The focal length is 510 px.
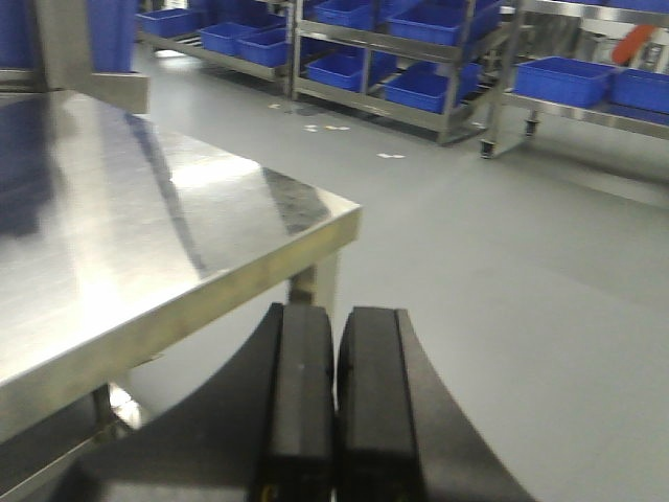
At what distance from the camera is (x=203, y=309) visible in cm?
36.8

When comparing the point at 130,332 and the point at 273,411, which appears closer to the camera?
the point at 273,411

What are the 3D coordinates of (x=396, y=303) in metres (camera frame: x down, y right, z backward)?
(0.246, 0.249, -1.695)

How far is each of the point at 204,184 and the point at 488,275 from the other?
156.0 cm

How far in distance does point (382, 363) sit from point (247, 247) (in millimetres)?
328

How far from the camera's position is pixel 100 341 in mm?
302

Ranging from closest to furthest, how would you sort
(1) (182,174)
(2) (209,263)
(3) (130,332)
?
1. (3) (130,332)
2. (2) (209,263)
3. (1) (182,174)

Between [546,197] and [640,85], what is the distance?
85.2 centimetres

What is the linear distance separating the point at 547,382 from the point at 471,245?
29.04 inches

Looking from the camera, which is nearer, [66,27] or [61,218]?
[61,218]

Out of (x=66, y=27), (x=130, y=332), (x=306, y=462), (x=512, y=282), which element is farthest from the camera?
(x=512, y=282)

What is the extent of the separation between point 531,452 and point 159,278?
3.767ft

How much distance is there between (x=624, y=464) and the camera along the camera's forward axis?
1.197 meters

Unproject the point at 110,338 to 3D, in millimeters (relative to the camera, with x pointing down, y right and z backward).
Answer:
(64, -124, -307)

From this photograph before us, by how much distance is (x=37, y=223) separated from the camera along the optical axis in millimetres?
421

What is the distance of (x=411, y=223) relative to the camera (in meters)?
2.205

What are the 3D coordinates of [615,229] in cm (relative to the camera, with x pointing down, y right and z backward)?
(0.3, 128.4, -227.4)

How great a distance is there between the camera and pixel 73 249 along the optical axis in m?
0.390

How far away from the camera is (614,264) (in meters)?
2.005

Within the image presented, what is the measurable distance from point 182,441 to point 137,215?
0.402m

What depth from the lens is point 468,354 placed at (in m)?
1.497

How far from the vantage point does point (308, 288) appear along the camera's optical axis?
49.7cm

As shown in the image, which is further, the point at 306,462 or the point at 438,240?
the point at 438,240
